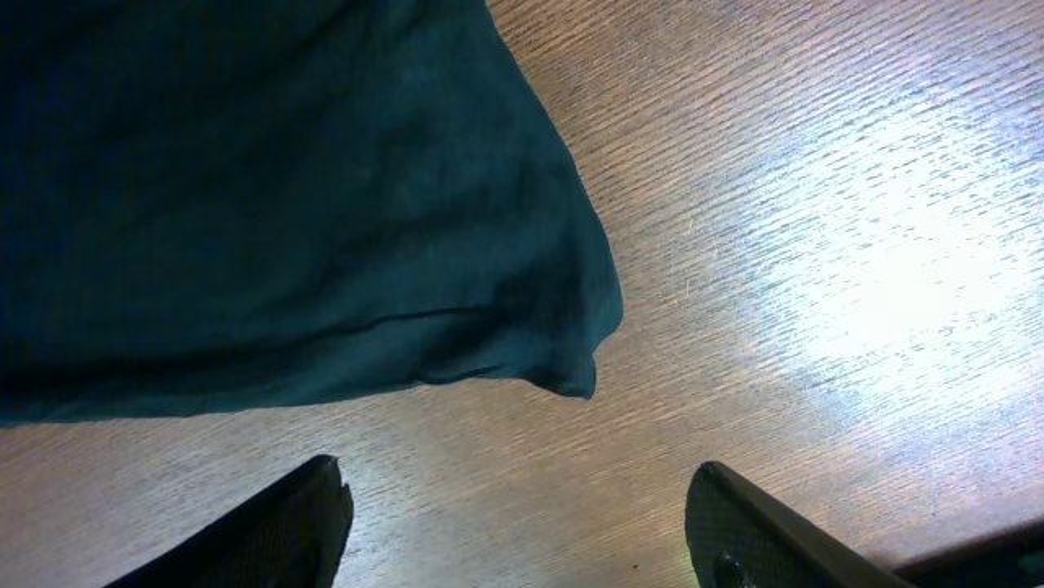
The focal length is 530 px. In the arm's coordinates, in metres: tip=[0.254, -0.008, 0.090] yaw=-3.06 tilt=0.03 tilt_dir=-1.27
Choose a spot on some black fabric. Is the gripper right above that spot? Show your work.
Black fabric: pixel (302, 234)
Where the gripper would land: (521, 283)
Error right in the picture ~ -0.074 m
Error up in the picture ~ 0.018 m
Picture right, in the arm's axes = (cos(yaw), sin(yaw)) = (cos(-3.06), sin(-3.06)) = (-0.997, -0.082)
Picture up, in the arm's axes = (-sin(yaw), cos(yaw)) = (0.082, -0.997)
Move = error right * picture right + error up * picture up = -0.074 * (-0.997, -0.082) + 0.018 * (0.082, -0.997) = (0.075, -0.012) m
New position = tip + move = (0.254, -0.008) + (0.075, -0.012) = (0.329, -0.020) m
Length of the move = sqrt(0.075**2 + (-0.012)**2) = 0.076 m
Lined up (within 0.02 m)? 0.076 >= 0.02, so no
